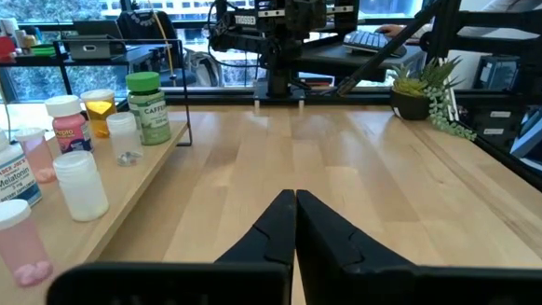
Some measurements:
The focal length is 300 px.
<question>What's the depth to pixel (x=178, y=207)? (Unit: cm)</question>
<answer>37.3 centimeters</answer>
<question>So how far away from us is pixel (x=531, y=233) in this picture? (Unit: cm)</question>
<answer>33.2 centimeters</answer>
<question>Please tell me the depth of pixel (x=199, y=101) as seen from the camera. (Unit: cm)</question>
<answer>74.9 centimeters</answer>
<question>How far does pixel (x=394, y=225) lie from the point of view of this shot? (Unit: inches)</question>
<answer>13.5 inches</answer>
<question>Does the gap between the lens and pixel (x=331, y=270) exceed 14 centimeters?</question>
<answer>no</answer>
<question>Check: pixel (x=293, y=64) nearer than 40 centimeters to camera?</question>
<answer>no</answer>
